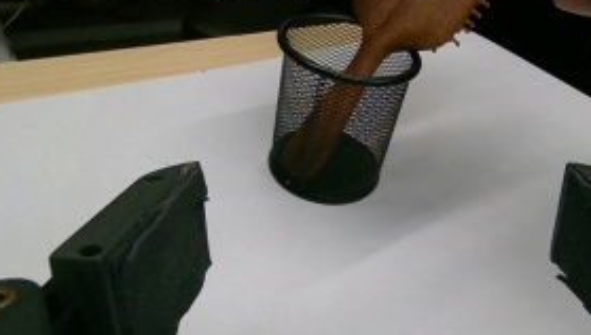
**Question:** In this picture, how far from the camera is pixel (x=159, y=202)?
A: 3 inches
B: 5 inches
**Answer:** A

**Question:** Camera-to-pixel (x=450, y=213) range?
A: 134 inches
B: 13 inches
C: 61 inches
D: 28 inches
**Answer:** B

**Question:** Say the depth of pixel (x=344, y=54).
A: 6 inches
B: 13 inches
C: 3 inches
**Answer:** B

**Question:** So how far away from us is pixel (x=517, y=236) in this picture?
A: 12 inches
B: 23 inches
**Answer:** A

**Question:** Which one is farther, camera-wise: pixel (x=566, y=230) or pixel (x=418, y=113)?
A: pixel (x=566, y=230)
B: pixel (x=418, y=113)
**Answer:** B

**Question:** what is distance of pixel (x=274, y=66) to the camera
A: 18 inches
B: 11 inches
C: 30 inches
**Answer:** A

